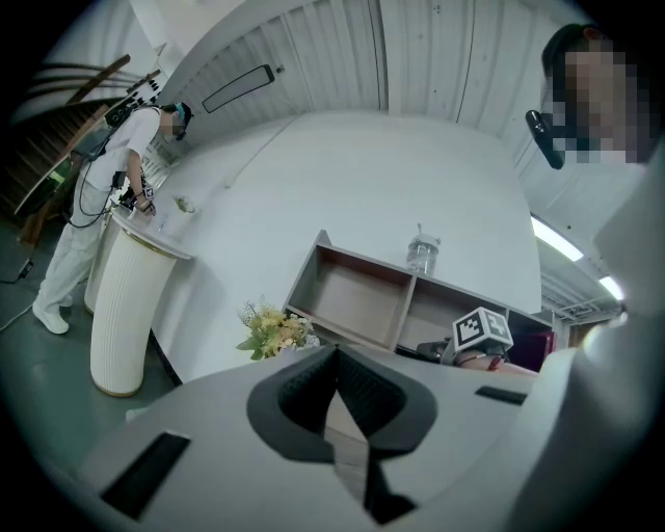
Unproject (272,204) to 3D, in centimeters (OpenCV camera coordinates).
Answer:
(-33.3, -35.0, 80.0)

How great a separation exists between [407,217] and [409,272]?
329 millimetres

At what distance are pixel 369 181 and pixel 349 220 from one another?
26.9 centimetres

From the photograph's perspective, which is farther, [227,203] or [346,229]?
[227,203]

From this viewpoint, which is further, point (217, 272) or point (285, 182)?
point (285, 182)

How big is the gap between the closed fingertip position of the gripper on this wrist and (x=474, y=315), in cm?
26.5

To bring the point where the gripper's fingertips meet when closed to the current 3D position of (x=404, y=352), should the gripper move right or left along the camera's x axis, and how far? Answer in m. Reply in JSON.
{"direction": "right", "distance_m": 0.207}

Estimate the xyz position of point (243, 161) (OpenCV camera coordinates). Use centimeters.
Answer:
(-78.6, -93.4, 111.6)

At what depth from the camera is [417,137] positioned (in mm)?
818

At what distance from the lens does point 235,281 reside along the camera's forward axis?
67.2 cm

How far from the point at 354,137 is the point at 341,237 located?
0.851 m

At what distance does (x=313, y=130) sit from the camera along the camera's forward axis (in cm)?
108.1

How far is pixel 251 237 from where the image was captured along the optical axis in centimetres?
74.4

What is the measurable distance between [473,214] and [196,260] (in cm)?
151.3

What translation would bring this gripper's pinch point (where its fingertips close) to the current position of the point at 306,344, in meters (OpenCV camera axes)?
(-0.074, 0.134, 0.246)

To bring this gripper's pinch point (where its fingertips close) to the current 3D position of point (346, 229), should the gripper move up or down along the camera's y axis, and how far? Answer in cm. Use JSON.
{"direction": "up", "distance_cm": 21.5}

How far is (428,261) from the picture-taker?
0.429 metres

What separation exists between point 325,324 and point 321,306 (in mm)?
153

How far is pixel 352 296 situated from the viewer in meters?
0.535

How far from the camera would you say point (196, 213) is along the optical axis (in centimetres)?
98.9

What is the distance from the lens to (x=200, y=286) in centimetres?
71.2

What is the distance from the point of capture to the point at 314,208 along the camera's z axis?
0.725m

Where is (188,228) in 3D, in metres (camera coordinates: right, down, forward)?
(-1.125, -0.307, 0.947)

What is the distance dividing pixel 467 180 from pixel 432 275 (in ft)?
2.058

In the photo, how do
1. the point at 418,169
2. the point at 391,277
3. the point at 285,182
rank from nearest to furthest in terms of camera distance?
the point at 391,277, the point at 418,169, the point at 285,182

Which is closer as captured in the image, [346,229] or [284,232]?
[346,229]

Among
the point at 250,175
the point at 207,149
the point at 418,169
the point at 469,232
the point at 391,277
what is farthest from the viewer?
the point at 207,149
